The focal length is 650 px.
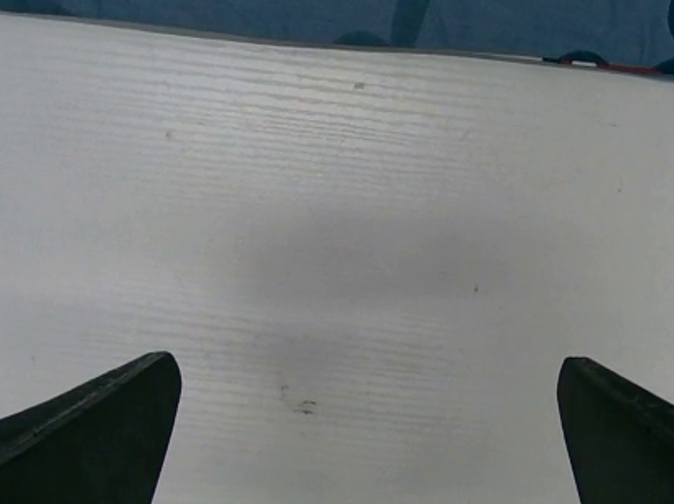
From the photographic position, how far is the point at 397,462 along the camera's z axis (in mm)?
265

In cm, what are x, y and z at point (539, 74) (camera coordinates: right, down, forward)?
(7.9, -6.9, 25.0)

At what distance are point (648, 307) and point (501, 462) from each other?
0.297 ft

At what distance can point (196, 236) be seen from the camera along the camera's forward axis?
0.255 metres

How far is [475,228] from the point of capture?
25.5 cm

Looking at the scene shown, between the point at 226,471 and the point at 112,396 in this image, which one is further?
the point at 226,471

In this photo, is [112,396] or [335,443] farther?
[335,443]

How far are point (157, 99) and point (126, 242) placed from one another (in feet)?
0.181

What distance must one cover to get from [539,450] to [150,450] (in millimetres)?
187

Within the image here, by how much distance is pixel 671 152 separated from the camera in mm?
253

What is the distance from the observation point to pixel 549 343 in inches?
10.28

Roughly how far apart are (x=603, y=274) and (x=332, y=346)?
11.6 centimetres

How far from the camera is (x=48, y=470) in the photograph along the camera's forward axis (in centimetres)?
9.6

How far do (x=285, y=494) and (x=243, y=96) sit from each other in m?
0.161

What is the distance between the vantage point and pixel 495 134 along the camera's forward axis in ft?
0.825

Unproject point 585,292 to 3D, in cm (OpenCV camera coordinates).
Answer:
(10.3, 1.7, 25.9)

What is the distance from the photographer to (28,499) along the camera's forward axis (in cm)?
9.1

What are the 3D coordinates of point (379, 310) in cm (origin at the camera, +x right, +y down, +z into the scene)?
(1.8, 2.4, 25.8)

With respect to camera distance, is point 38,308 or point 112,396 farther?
point 38,308

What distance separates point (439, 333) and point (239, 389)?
8.4cm

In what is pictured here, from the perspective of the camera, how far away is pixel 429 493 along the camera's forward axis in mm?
267
